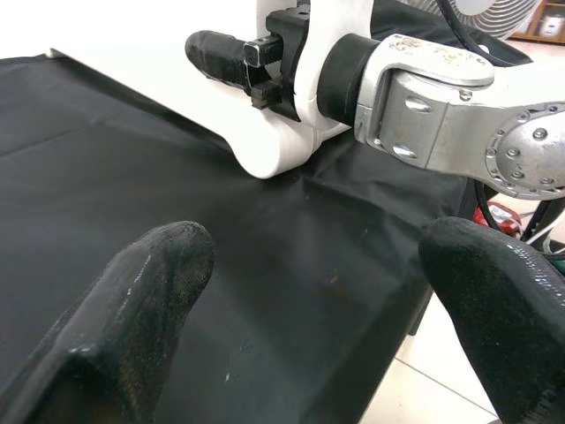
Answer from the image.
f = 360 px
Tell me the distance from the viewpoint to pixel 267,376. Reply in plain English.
Depth: 16.5 centimetres.

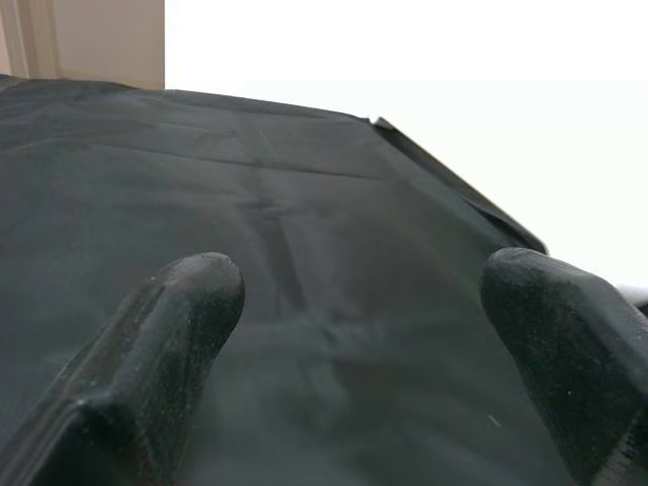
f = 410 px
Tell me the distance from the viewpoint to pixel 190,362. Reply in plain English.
Depth: 7.2 centimetres.

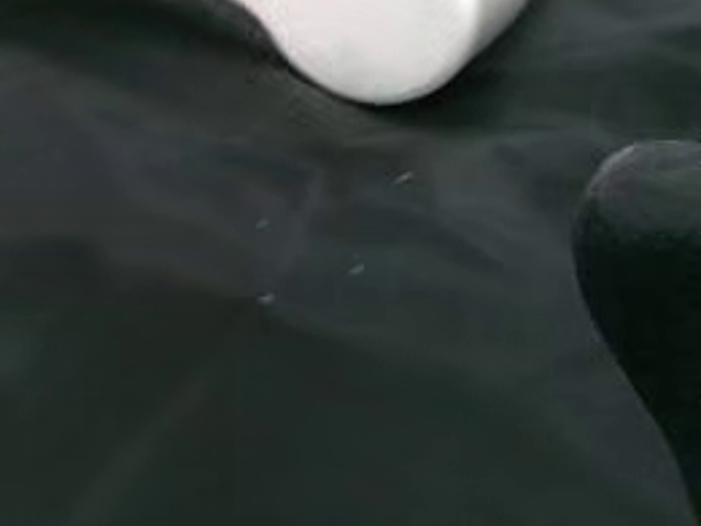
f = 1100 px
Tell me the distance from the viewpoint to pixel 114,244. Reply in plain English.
Depth: 21.3 centimetres.

